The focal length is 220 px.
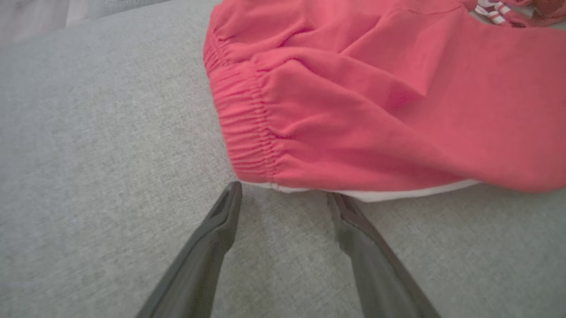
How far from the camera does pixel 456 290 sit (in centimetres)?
9.7

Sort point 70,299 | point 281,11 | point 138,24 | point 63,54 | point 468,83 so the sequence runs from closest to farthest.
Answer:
point 70,299
point 281,11
point 468,83
point 63,54
point 138,24

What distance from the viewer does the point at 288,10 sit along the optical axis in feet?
0.392

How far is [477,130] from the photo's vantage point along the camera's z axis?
130mm

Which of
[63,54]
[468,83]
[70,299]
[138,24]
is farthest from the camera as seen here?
[138,24]

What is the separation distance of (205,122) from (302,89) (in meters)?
0.072

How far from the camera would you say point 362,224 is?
0.260 feet

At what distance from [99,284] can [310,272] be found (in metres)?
0.087

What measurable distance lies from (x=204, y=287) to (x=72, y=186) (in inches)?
3.76

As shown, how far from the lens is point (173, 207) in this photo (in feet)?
0.334

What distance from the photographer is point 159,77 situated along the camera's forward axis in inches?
5.91

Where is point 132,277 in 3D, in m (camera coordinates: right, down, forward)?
(-0.062, 0.045, 0.086)

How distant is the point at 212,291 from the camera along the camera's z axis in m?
0.069

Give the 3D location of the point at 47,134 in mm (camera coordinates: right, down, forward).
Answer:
(-140, -20, 122)

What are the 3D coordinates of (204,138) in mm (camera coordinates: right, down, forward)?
(-45, -17, 123)

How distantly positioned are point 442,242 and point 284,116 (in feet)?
0.329

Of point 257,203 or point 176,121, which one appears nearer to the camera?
point 257,203

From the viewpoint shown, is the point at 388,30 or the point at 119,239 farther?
the point at 388,30

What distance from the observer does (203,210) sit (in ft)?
0.335

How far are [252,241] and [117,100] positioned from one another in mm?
128

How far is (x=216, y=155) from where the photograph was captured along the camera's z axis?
117 mm

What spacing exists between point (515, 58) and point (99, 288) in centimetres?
31.0
